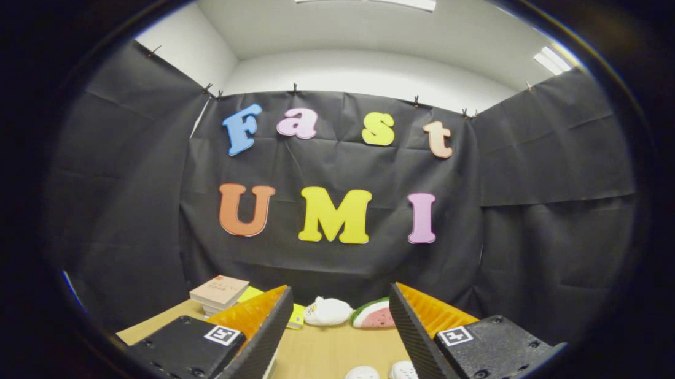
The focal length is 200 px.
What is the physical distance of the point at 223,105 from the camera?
1109mm

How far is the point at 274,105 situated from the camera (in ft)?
3.615

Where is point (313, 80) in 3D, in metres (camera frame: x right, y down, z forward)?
(-0.171, -0.878, 1.162)

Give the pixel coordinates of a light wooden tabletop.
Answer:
(333,355)

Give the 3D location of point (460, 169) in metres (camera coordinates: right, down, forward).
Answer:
(0.731, -0.155, 1.018)

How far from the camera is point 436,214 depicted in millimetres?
961

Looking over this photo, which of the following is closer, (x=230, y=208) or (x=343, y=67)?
(x=230, y=208)

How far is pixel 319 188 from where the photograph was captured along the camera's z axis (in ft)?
3.228

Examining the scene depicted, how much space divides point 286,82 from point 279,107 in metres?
0.291

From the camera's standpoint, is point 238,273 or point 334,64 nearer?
point 238,273

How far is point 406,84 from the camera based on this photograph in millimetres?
1160

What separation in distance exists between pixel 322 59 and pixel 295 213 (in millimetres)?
1346

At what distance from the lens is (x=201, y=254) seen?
876 mm

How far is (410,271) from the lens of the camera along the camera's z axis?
897 mm

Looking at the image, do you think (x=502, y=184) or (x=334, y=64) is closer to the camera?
(x=502, y=184)

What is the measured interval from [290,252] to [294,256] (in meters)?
0.027

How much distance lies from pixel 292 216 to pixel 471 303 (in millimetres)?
1245

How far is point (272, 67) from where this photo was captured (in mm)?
1222
